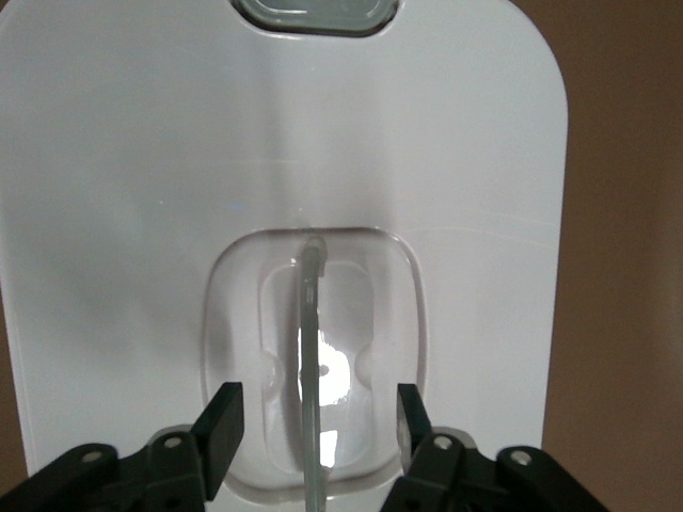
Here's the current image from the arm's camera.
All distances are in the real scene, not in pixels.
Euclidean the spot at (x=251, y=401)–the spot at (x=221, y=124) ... 5 inches
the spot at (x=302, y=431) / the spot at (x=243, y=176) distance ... 5 inches
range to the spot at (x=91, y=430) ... 7 inches
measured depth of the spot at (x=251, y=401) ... 7 inches
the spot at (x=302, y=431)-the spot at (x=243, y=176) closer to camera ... the spot at (x=243, y=176)
